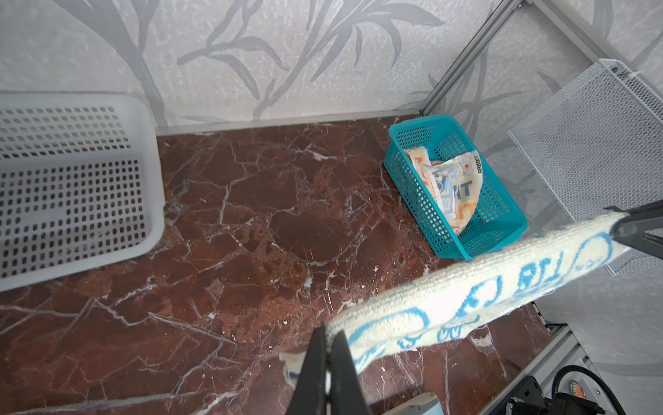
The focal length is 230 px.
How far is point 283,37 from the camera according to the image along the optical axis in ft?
1.528

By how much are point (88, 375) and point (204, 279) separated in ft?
0.568

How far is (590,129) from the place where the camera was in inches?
18.63

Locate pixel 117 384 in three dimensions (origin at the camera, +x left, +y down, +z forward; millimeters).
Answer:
(299, 230, 324)

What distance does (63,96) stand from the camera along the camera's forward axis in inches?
13.94

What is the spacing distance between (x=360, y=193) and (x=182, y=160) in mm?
403

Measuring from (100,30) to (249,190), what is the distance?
1.032ft

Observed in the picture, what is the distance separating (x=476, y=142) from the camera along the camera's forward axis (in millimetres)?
753

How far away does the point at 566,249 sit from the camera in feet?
0.479

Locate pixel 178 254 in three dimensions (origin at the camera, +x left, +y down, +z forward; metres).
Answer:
(0.270, 0.078, 0.411)

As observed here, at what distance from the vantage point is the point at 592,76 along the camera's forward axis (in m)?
0.442

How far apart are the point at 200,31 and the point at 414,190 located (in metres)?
0.520

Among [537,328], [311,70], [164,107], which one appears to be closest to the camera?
[164,107]

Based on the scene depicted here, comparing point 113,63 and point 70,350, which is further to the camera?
point 113,63

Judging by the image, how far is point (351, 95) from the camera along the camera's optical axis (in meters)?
0.675

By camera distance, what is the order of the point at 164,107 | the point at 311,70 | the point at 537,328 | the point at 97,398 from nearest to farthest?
the point at 97,398 < the point at 164,107 < the point at 311,70 < the point at 537,328

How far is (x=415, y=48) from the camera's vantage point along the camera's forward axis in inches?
24.62

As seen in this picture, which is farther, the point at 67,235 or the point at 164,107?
the point at 164,107

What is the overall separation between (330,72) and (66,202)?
56.7cm

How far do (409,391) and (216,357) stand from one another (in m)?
0.352

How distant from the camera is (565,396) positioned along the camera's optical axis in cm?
41.0

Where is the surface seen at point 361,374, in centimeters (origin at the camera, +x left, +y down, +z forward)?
(-5.4, 28.4, 42.7)

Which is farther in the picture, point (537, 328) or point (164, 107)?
point (537, 328)
